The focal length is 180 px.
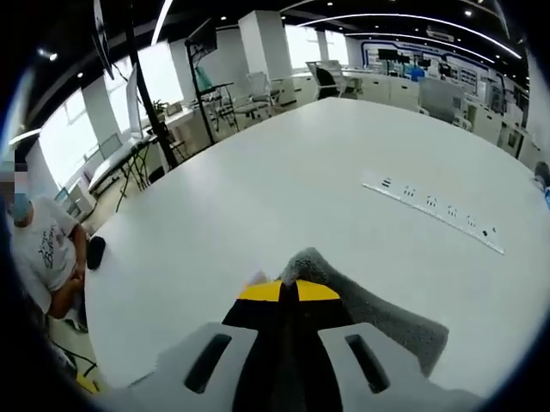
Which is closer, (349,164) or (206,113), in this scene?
(349,164)

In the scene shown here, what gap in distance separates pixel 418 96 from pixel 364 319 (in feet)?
7.988

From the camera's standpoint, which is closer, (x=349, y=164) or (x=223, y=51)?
(x=349, y=164)

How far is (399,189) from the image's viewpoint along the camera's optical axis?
0.251m

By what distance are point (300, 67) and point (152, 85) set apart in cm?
384.9

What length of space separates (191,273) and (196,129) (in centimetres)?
205.1

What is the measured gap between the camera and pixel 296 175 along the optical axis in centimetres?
32.2

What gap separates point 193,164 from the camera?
450 mm

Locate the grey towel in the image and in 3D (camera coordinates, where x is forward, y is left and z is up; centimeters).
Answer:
(378, 314), at (11.8, -8.1, -10.0)

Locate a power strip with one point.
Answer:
(442, 215)

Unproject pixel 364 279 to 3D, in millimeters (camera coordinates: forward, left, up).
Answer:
(164, -84, -84)

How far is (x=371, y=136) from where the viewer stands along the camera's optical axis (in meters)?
0.402

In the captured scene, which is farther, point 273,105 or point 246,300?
point 273,105

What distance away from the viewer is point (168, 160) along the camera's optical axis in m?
0.630

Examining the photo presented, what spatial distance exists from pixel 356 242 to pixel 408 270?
0.074 metres

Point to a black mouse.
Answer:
(95,251)

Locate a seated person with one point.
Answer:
[39,249]

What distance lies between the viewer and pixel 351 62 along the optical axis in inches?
184.30

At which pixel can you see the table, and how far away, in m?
(259, 206), 0.277 m

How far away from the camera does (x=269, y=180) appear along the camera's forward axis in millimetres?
324

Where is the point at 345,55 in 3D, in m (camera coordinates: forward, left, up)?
(4.564, -2.140, 5.040)

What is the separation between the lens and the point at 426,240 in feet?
0.573
